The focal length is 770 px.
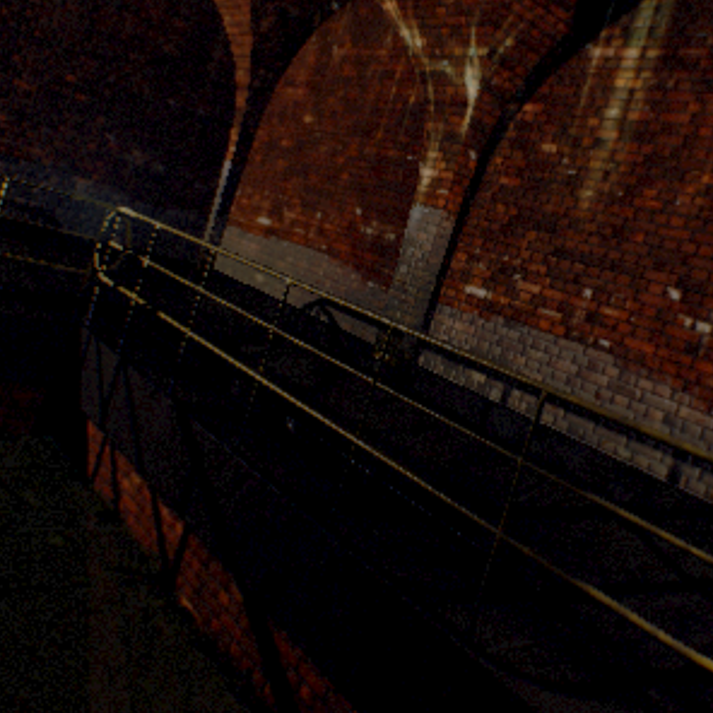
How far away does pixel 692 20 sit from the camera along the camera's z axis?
5759 millimetres

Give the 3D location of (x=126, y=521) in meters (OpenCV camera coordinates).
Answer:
(-1.91, 1.36, 7.06)

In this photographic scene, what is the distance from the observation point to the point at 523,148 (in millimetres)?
7027

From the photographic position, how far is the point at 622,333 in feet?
19.5

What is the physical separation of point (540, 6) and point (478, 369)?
3.34 metres

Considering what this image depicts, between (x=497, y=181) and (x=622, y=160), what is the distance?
140 cm

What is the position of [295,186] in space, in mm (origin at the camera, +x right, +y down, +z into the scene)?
(-749, -2262, 10076)

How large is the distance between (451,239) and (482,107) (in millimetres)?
1340

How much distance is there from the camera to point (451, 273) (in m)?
7.57

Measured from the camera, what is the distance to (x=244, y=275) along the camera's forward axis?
1073cm

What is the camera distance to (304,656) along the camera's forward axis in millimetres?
4910

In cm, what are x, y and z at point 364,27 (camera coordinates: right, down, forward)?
(14, -416, 937)

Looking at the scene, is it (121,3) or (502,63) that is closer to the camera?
(502,63)

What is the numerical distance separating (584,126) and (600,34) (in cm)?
86

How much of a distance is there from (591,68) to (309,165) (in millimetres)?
4315

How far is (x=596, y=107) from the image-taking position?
21.0 feet

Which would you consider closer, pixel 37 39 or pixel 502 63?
pixel 502 63

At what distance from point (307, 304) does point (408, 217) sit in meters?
1.89

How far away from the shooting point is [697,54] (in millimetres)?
5691

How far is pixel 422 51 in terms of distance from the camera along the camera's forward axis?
7488 mm
